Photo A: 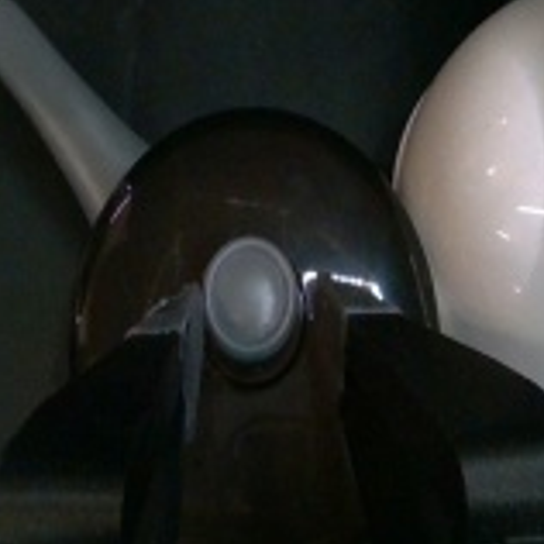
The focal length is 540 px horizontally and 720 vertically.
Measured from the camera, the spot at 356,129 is 23 cm away.
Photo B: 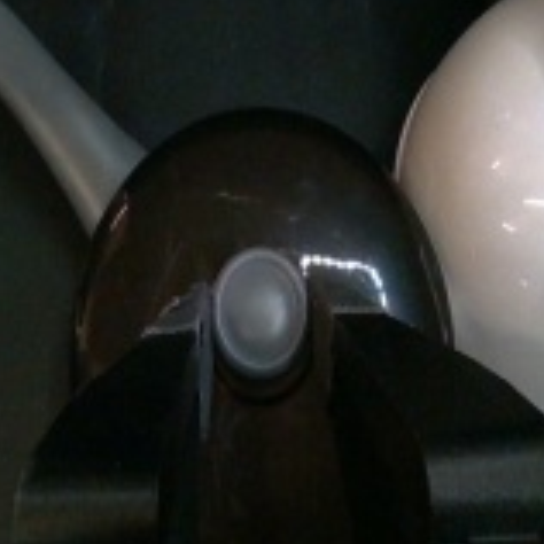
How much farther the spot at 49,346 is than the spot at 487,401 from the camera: 12 cm.
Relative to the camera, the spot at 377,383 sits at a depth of 9 cm.
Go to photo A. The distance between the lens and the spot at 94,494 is 7 cm.
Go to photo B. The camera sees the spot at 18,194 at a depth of 22 cm.
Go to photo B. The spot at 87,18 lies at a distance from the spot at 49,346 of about 12 cm.
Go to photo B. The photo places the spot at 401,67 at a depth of 24 cm.
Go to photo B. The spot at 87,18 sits 25 cm from the camera.
